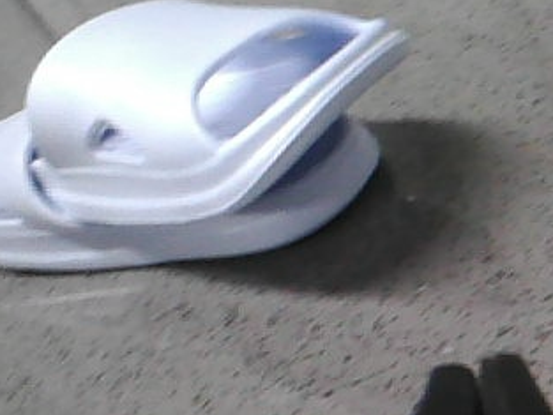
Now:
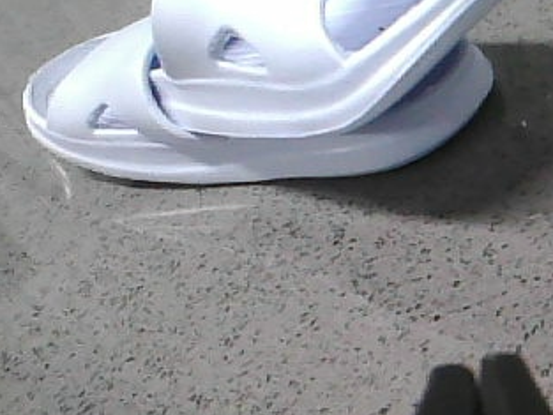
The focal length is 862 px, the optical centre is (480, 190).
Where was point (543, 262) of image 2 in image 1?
[431, 332]
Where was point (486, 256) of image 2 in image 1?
[376, 330]
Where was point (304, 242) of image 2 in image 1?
[196, 324]
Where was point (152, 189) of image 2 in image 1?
[40, 277]
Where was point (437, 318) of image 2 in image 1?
[329, 394]
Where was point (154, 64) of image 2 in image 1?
[35, 155]
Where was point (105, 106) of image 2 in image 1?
out of view
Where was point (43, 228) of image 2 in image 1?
out of view
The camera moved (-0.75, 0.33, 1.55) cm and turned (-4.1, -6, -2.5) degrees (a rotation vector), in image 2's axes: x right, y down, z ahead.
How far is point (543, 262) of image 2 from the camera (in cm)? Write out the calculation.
Match in image 1: (431, 332)
Lens distortion: small
Corrected for the turn = (431, 332) rotated by (4.1, 6, 2.5) degrees = (517, 269)
Parallax in x = 517 - 543 = -26 px
Pixels from centre = 517 - 480 = 37 px
Depth = (focal length · move right - pixels from centre · move ahead) / parallax = (862 · (-0.75) - 37 · 1.55) / (-26) = (-646.5 - 57.35) / (-26) = -703.85 / (-26) = 27.1 cm
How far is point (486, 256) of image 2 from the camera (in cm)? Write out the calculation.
Match in image 1: (376, 330)
Lens distortion: small
Corrected for the turn = (376, 330) rotated by (4.1, 6, 2.5) degrees = (463, 264)
Parallax in x = 463 - 486 = -23 px
Pixels from centre = 463 - 480 = -17 px
Depth = (focal length · move right - pixels from centre · move ahead) / parallax = (862 · (-0.75) - (-17) · 1.55) / (-23) = (-646.5 - (-26.35)) / (-23) = -620.15 / (-23) = 27.0 cm
